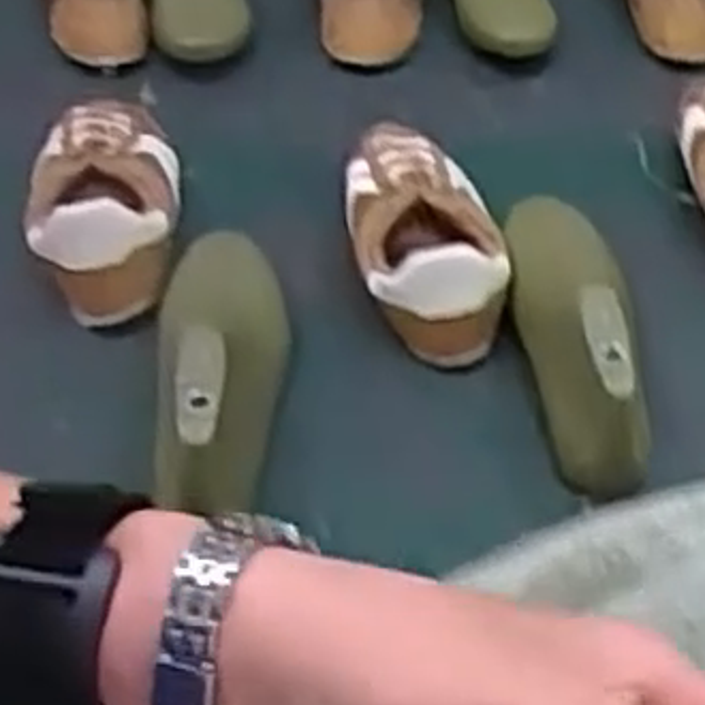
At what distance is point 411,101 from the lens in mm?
1138

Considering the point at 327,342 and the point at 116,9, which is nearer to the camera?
the point at 327,342

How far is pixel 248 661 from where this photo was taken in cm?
30.2

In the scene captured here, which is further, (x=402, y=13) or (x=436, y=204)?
(x=402, y=13)

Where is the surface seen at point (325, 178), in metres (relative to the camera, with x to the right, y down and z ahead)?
(-0.019, -0.121, 1.015)

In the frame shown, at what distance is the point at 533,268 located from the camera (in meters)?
0.917

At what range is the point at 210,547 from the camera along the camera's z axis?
0.317 m

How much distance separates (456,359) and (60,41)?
44.0cm

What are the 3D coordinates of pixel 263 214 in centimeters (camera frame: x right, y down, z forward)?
(-6.1, -9.4, 100.0)

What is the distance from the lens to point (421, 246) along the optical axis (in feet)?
3.002

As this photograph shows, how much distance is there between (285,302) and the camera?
38.22 inches

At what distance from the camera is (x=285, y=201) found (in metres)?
1.003

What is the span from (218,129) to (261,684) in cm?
78.9

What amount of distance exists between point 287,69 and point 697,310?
0.366m

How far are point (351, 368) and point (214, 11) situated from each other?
0.337 meters

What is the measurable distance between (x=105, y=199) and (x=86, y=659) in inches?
24.64

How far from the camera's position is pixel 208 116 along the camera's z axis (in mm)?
1070

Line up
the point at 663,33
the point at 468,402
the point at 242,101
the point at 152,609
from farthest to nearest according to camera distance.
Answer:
1. the point at 663,33
2. the point at 242,101
3. the point at 468,402
4. the point at 152,609

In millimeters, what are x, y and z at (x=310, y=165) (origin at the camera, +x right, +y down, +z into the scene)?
(-29, -130, 1017)

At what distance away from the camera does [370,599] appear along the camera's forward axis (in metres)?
0.307

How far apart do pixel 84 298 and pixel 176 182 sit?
0.349ft

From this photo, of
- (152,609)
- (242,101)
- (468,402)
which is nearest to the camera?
(152,609)
